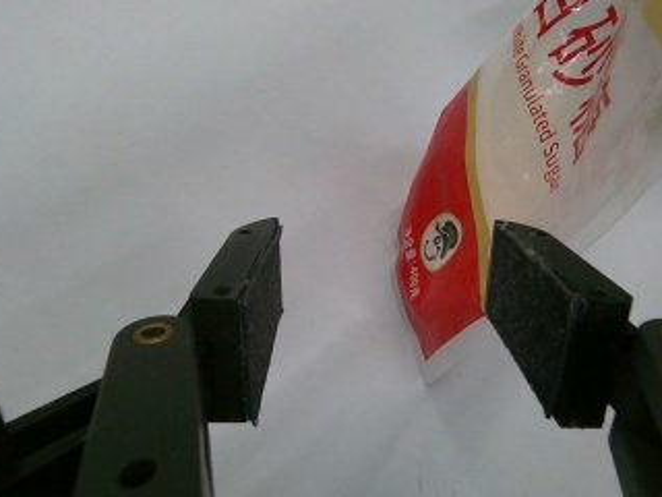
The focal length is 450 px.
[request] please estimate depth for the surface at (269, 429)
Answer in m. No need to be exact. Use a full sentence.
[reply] From where the picture was taken, the surface at (269, 429) is about 0.16 m away.
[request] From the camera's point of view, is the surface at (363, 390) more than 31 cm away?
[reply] No
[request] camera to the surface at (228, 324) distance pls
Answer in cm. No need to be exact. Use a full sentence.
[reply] Seen from the camera, the surface at (228, 324) lies at a depth of 8 cm.
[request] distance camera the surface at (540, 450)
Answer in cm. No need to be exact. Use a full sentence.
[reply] The surface at (540, 450) is at a depth of 17 cm.
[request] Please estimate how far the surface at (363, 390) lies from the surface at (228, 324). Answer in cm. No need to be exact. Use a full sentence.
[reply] The straight-line distance between the surface at (363, 390) and the surface at (228, 324) is 11 cm.
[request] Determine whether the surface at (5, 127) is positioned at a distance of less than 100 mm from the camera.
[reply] No
